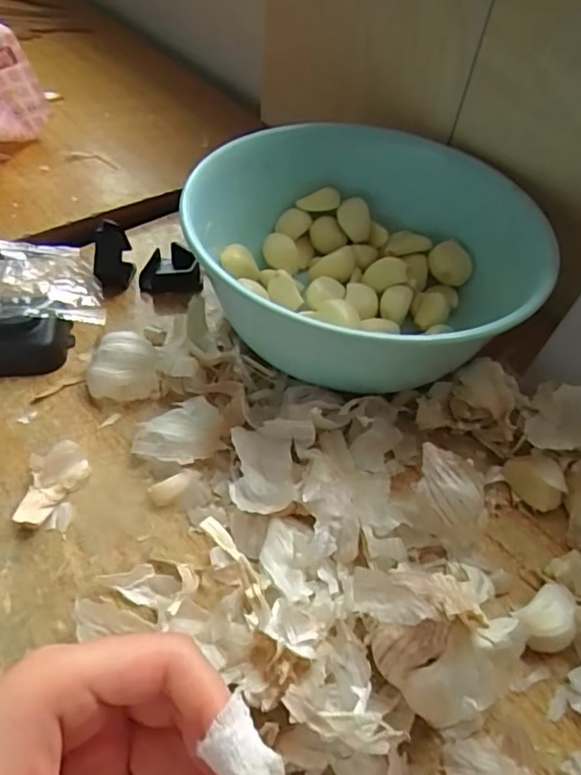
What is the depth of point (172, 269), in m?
0.344
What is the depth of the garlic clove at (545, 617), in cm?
24.1
